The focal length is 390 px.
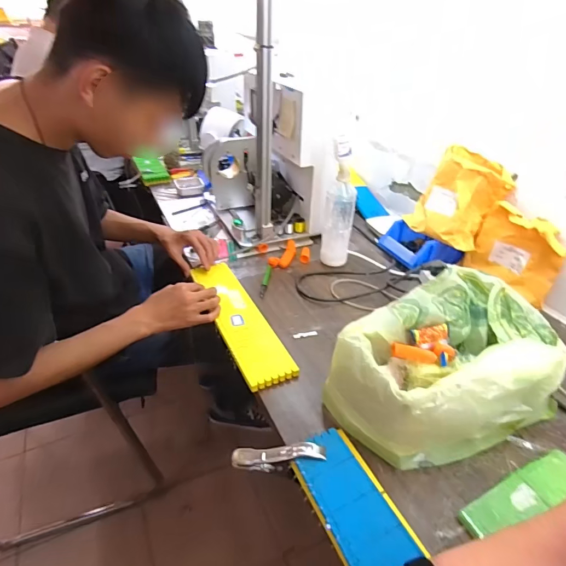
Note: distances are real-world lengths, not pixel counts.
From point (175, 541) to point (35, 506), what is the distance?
0.423 m

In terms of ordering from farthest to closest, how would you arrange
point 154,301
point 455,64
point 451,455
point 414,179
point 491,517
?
point 414,179, point 455,64, point 154,301, point 451,455, point 491,517

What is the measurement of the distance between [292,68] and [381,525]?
116.6cm

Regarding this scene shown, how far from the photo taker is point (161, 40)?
53.8cm

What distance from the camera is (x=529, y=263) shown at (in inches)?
29.09

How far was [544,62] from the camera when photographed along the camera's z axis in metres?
0.683

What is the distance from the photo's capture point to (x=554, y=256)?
0.700 meters

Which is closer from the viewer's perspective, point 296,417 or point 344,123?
point 296,417

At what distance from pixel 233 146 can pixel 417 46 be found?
1.640 ft

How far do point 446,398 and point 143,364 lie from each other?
645 millimetres

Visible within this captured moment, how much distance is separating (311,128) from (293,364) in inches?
33.57

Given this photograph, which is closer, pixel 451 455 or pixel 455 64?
pixel 451 455

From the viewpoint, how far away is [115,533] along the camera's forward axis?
100.7 cm

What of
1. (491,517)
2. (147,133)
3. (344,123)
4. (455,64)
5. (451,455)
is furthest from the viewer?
(344,123)

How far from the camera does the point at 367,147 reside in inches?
43.62

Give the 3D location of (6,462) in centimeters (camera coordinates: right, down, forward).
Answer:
(-83.9, 54.5, 118.1)

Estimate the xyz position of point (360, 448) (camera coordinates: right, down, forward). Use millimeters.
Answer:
(100, 213, 502)

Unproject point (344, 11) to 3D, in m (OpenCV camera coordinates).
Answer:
(0.171, -0.756, 1.080)

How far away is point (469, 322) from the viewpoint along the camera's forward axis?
590 mm

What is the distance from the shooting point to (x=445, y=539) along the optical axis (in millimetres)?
424

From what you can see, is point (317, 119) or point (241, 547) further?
point (317, 119)

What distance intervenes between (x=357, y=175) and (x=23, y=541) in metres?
1.326

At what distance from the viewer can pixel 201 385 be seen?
4.589ft
